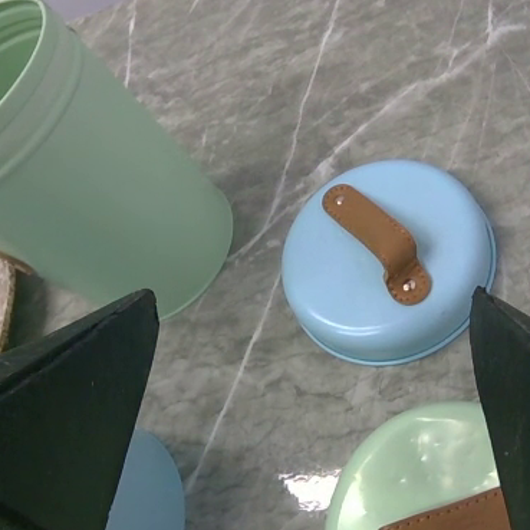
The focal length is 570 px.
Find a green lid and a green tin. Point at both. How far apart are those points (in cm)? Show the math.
Green lid: at (434, 513), depth ≈ 19.8 cm
Green tin: at (33, 168), depth ≈ 23.4 cm
Offset in the image plane ≈ 20.4 cm
Depth offset = 23.4 − 19.8 = 3.6 cm
Distance = √(offset in the image plane² + depth offset²) = √(20.4² + 3.6²) = 20.7 cm
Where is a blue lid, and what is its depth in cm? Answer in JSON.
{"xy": [391, 260], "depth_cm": 25.2}
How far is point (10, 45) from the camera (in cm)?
28.5
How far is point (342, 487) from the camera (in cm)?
23.1
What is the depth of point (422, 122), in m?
0.336
